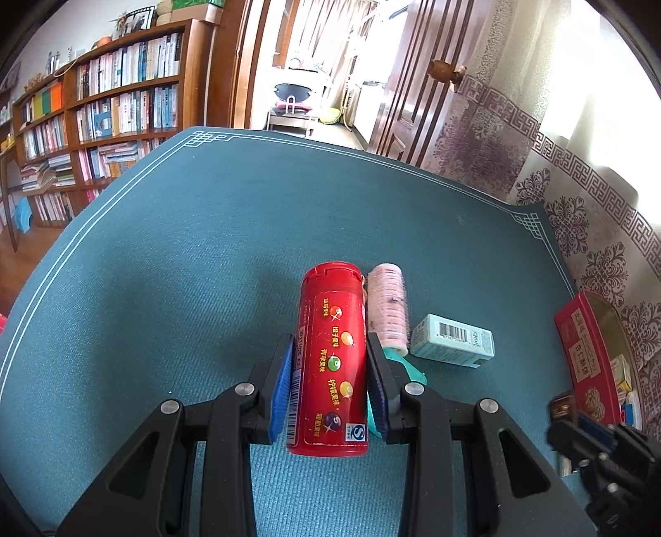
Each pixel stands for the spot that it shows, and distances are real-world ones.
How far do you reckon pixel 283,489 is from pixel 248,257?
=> 17.3 centimetres.
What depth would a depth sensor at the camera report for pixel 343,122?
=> 367.3 centimetres.
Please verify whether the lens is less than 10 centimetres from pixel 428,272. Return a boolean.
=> False
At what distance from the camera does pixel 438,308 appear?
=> 21.0 centimetres.
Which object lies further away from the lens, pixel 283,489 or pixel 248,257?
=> Pixel 248,257.
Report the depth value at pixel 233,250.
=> 20.6 centimetres.
